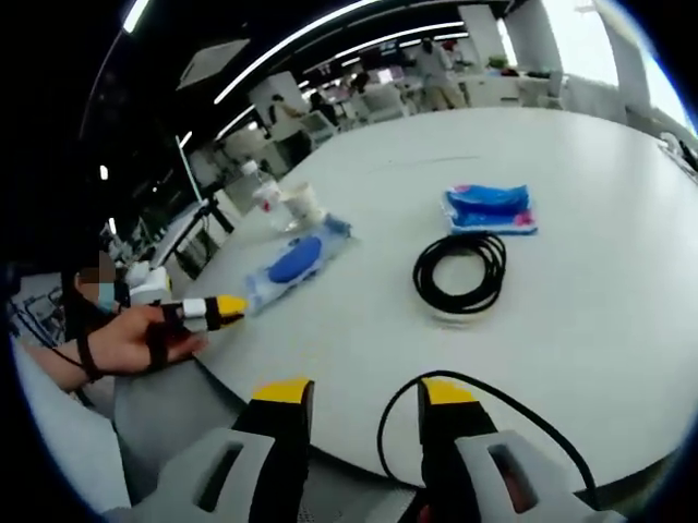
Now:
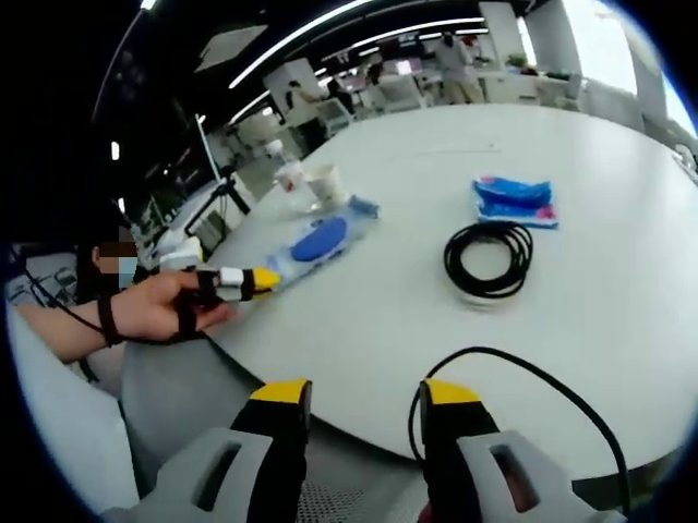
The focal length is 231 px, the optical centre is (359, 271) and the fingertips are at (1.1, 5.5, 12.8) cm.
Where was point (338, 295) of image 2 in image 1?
[311, 317]
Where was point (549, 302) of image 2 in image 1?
[526, 313]
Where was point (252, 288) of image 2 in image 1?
[218, 317]
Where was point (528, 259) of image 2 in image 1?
[502, 270]
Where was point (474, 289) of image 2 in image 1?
[447, 305]
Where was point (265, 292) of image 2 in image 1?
[236, 319]
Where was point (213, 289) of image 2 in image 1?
[179, 321]
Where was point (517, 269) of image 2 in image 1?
[491, 281]
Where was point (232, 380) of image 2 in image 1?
[217, 401]
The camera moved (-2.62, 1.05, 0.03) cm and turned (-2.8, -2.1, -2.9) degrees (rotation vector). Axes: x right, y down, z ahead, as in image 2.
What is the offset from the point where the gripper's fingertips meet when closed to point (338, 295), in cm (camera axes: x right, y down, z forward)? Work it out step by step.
Same point in image 1: (311, 317)
Lens distortion: small
Without the rotation = (311, 317) rotated by (2.8, 2.1, 2.9) degrees = (318, 303)
Shift in x = 318 - 338 = -20 px
Pixels from centre = 318 - 359 = -41 px
Depth = (focal length · move right - pixels from centre · move ahead) / shift = (231 · (-2.62) - (-41) · 0.03) / (-20) = (-605.22 - (-1.23)) / (-20) = -603.99 / (-20) = 30.2 cm
Right of the camera ≈ -2.9 cm
Down from the camera ≈ 3.1 cm
From the fingertips = (right, down, depth) - fingertips = (-2.9, 3.1, 30.2) - (1.1, 5.5, 12.8) = (-4.0, -2.4, 17.4) cm
If I closed now, would that point be between the fingertips? no
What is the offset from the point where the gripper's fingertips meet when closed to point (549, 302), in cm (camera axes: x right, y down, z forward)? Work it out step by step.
Same point in image 1: (526, 313)
Lens distortion: too large to triangulate
Depth by eye ≈ 18.0 cm
Right of the camera ≈ 19.8 cm
Down from the camera ≈ 3.2 cm
From the fingertips = (right, down, depth) - fingertips = (19.8, 3.2, 18.0) - (1.1, 5.5, 12.8) = (18.7, -2.3, 5.2) cm
If I closed now, would that point be between the fingertips? no
